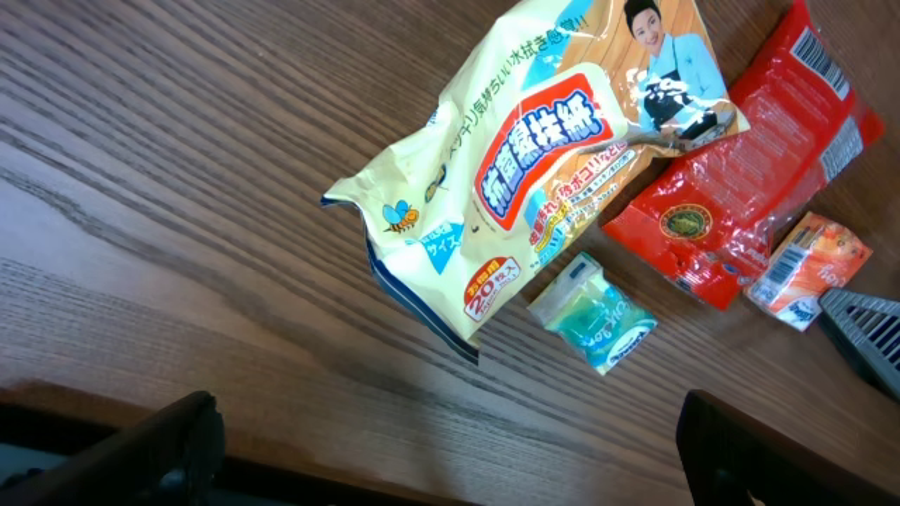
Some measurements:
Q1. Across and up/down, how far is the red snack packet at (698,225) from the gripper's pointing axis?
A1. Right by 148 millimeters and down by 32 millimeters.

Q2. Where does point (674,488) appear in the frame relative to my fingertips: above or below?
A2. Below.

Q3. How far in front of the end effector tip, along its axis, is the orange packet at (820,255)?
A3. 209 millimeters.

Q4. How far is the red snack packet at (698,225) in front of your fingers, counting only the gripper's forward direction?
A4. 181 millimeters.

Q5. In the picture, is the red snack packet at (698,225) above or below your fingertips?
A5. Above.

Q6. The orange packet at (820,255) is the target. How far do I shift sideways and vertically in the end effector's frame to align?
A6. Right by 255 millimeters and down by 65 millimeters.

